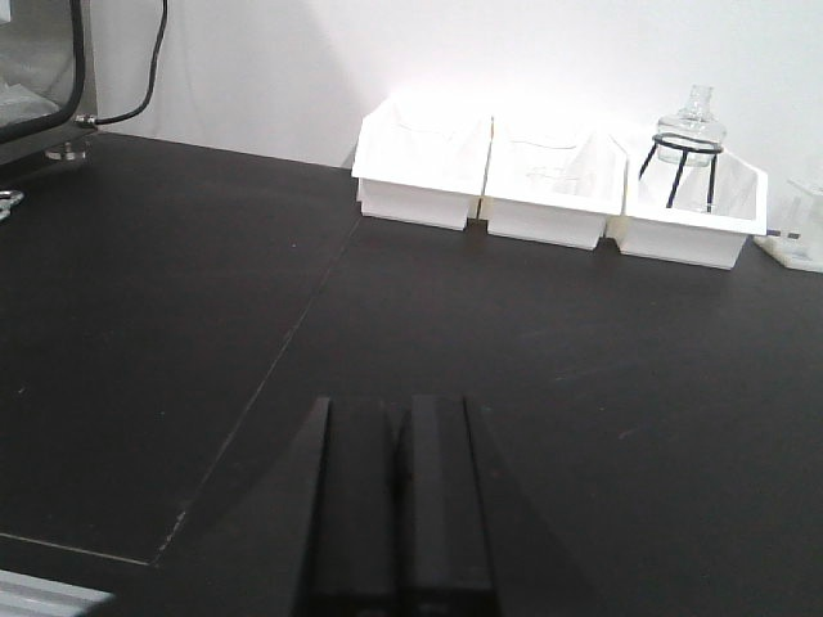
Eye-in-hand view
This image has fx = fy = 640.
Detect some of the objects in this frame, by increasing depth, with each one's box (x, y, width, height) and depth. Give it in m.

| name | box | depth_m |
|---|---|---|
| white plastic bin | [607, 131, 161, 138] | 0.751 |
| black metal tripod stand | [639, 132, 84, 80] | 0.766 |
| clear glass bottle | [657, 85, 70, 82] | 0.772 |
| white plastic bin | [352, 99, 139, 131] | 0.785 |
| gray metal machine | [0, 0, 96, 165] | 0.835 |
| white plastic bin | [481, 117, 145, 132] | 0.859 |

